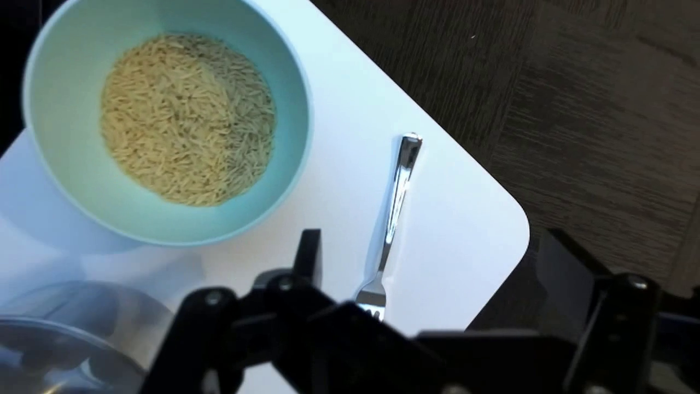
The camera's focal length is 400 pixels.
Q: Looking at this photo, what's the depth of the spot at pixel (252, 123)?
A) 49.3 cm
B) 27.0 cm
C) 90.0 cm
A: B
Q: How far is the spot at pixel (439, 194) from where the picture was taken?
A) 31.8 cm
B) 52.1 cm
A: A
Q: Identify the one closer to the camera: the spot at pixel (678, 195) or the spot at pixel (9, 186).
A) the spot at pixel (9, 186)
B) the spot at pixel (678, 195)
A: A
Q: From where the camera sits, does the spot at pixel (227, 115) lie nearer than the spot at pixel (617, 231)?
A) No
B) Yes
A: B
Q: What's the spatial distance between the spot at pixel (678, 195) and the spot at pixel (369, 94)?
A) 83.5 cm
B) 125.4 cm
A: B
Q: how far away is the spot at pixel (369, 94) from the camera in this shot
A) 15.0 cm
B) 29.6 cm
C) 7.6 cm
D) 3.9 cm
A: B
